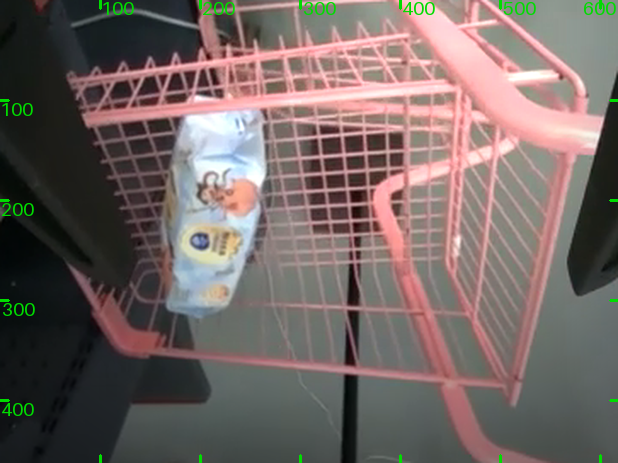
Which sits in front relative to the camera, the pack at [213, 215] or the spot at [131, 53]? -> the pack at [213, 215]
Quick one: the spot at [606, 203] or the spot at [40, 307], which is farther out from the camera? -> the spot at [40, 307]
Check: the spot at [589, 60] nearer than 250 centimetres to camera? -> yes
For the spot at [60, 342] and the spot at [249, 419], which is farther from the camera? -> the spot at [249, 419]
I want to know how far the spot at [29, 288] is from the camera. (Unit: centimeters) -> 77.5 centimetres
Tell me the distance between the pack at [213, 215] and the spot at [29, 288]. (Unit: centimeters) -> 35.3 centimetres
